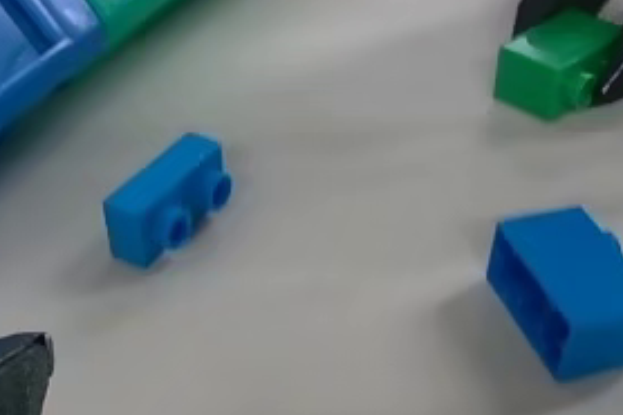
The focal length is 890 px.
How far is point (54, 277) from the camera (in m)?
0.205
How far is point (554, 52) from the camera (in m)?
0.242
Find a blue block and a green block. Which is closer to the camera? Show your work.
Blue block: pixel (586, 310), depth: about 17.2 cm
Green block: pixel (550, 66), depth: about 23.7 cm
Depths: 17.2 < 23.7
Answer: blue block
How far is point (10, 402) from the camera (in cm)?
8.8
